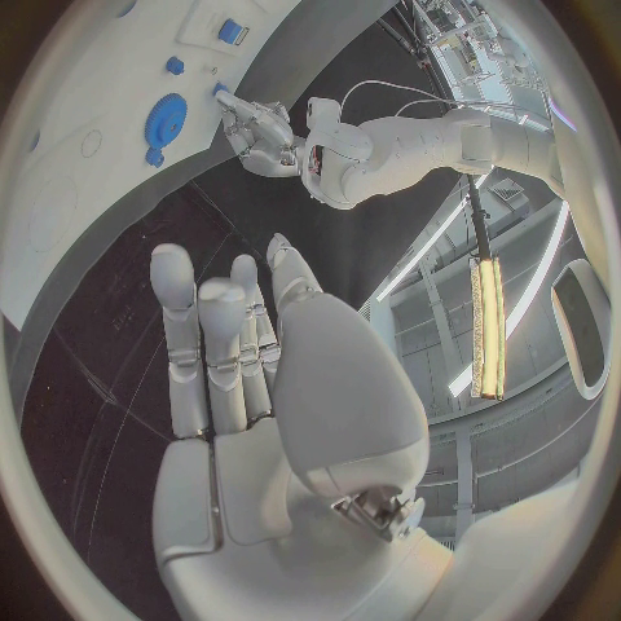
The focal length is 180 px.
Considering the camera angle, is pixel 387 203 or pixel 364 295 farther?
pixel 364 295

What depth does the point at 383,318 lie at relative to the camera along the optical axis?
8.824ft

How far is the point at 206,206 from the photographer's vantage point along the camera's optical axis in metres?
0.728

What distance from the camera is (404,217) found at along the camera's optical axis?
1092 millimetres

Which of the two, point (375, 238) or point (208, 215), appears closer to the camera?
point (208, 215)

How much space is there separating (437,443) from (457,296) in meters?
1.860

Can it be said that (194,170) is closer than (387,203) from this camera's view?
Yes

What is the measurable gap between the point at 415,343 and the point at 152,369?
10.851 feet

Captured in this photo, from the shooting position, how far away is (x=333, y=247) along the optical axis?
115.4cm

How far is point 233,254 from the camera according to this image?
0.866 meters

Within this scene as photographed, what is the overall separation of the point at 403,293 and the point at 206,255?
10.758 ft

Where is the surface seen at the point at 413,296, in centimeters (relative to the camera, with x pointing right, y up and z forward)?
(207.8, 20.0, 296.7)

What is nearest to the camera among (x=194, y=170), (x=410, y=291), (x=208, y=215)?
(x=194, y=170)

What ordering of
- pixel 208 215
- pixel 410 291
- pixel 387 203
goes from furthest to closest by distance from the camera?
1. pixel 410 291
2. pixel 387 203
3. pixel 208 215

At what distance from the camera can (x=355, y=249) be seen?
1184mm

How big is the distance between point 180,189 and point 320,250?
87.5 centimetres

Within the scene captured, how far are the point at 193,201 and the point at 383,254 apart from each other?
127.4 cm

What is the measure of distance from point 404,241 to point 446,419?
138.6cm

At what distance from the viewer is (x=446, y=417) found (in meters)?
1.208

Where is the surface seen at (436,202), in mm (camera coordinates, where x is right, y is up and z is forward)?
(1043, 683, 1050)

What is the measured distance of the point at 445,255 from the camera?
2.695 meters

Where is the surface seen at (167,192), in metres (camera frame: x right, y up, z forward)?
(-0.262, 0.180, 0.241)

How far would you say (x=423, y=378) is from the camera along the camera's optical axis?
2.291 m
